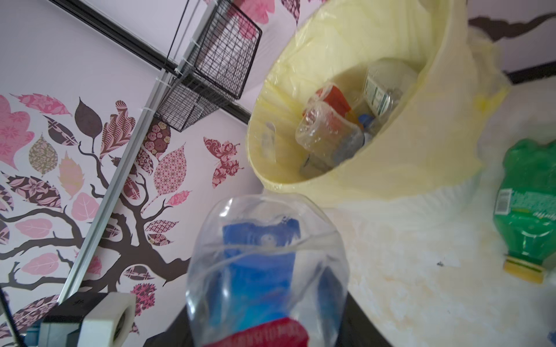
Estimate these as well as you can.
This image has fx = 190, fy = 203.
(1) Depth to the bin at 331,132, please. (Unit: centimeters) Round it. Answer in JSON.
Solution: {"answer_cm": 26}
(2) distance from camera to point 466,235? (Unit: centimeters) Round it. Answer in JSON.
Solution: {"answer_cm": 30}
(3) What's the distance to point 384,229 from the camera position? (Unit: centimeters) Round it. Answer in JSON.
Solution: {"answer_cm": 39}
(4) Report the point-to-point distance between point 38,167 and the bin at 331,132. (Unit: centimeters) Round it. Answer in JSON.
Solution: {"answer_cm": 66}
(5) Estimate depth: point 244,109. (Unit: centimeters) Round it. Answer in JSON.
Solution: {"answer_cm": 76}
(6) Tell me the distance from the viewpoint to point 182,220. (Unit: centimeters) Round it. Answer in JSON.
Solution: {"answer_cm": 64}
